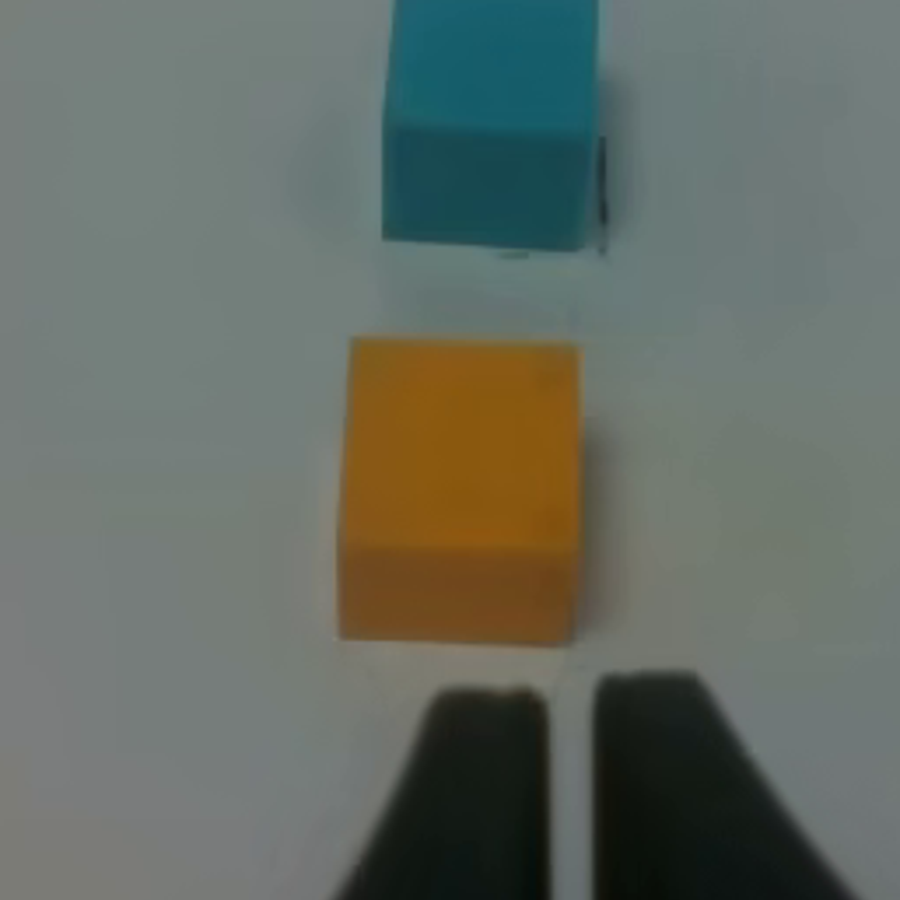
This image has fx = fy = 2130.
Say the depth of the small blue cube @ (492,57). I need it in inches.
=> 16.2 in
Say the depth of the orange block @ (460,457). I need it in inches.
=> 14.2 in
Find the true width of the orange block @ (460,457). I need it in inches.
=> 1.6 in
